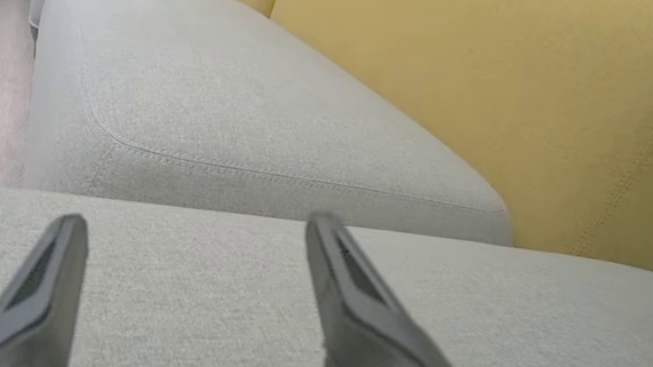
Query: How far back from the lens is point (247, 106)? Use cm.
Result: 62.6cm
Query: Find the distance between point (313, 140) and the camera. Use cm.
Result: 63.0cm
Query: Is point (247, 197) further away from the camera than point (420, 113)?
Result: no
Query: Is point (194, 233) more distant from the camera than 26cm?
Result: yes
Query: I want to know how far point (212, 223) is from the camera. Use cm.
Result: 35.1cm
